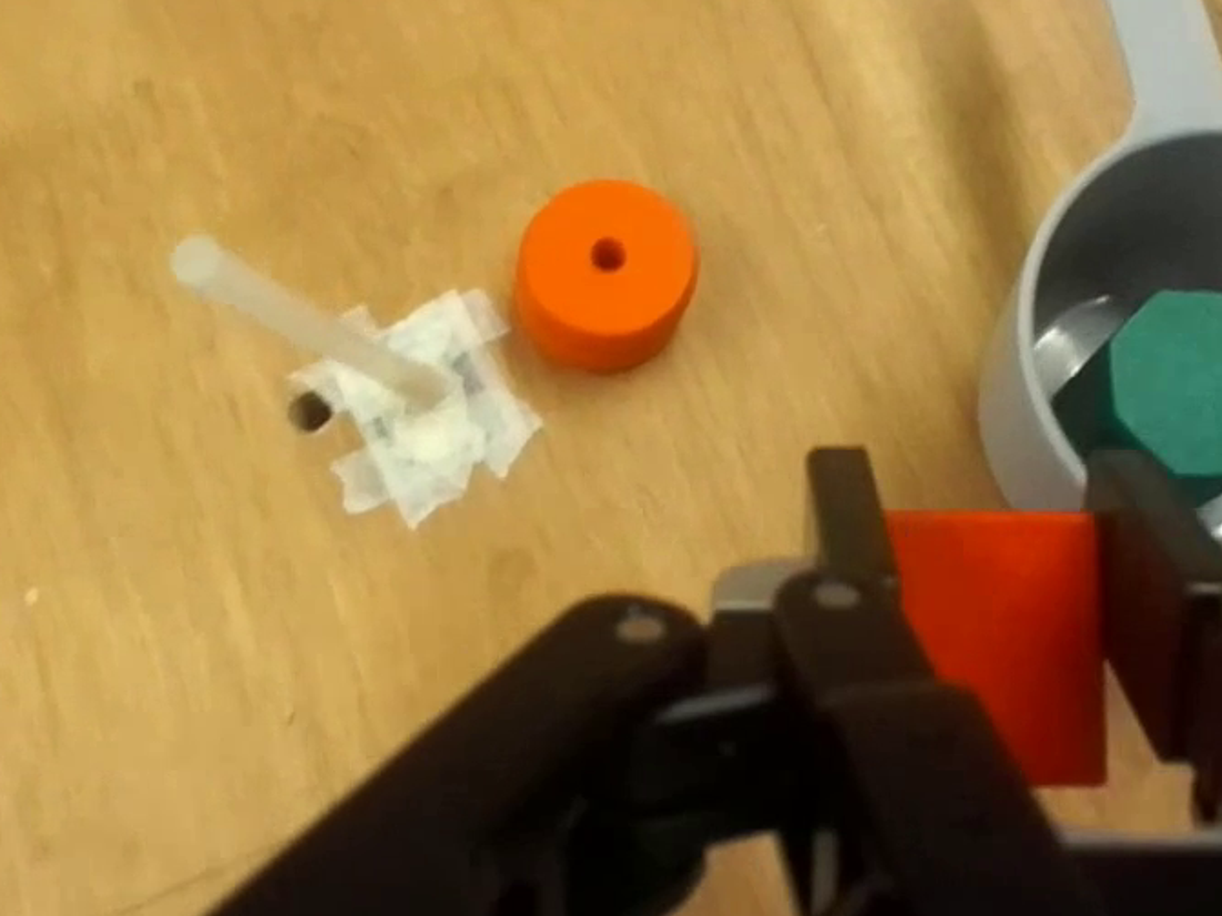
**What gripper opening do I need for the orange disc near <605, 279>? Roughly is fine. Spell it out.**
four centimetres

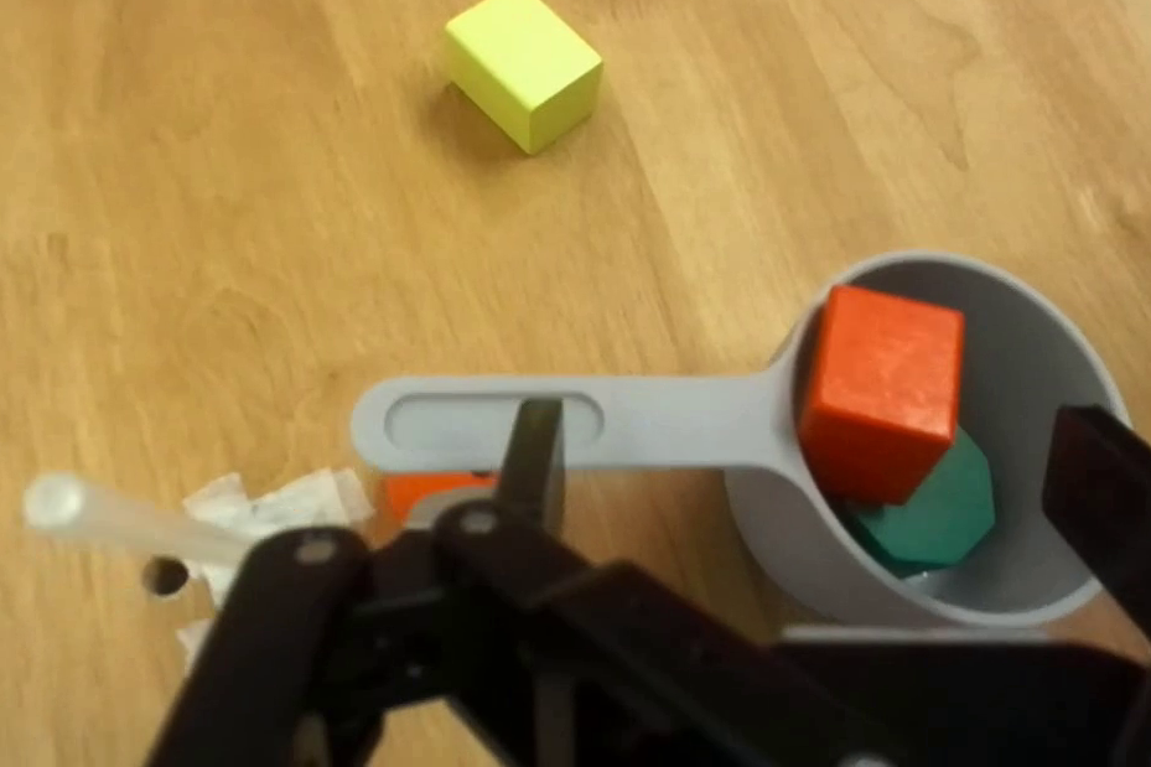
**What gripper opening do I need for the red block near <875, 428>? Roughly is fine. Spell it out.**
three centimetres

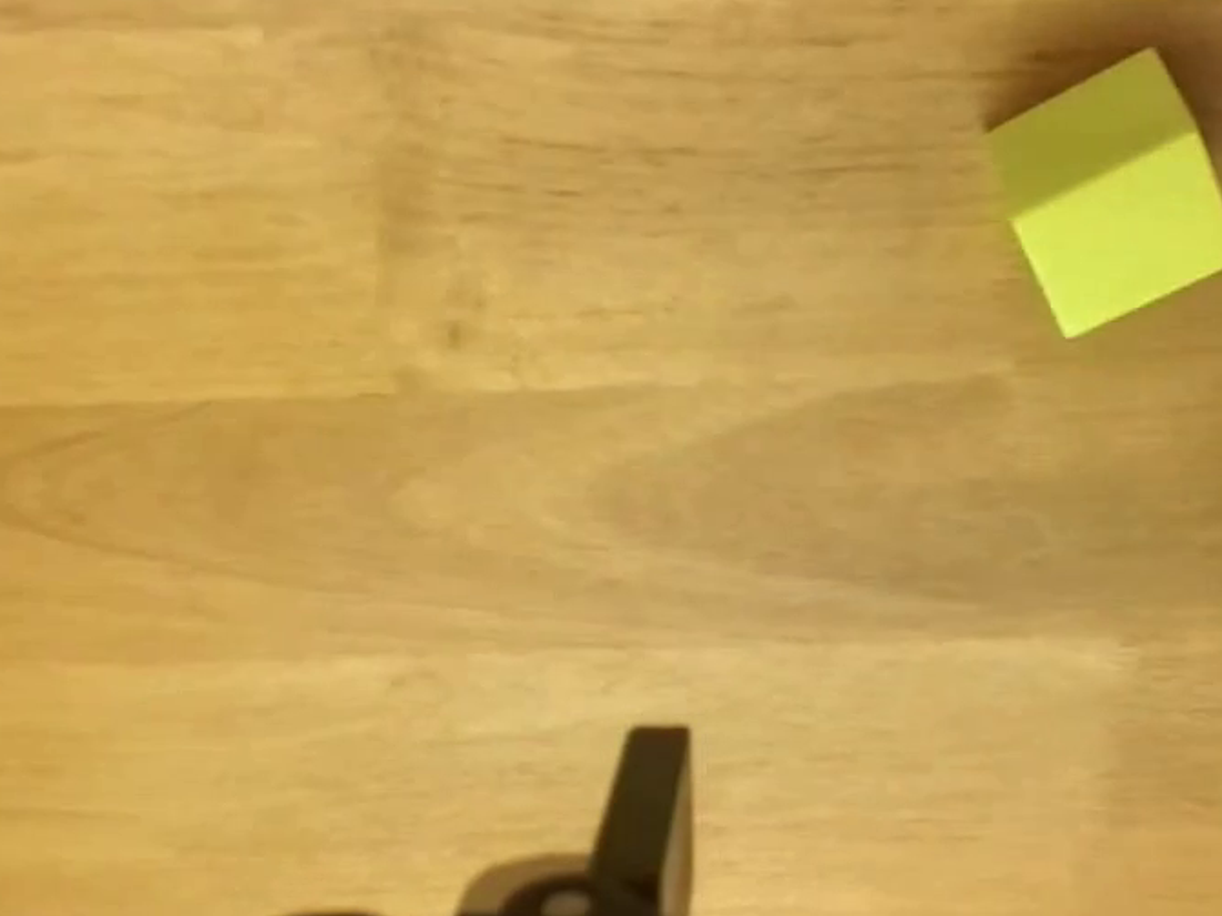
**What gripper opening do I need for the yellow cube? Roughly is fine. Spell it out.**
three centimetres

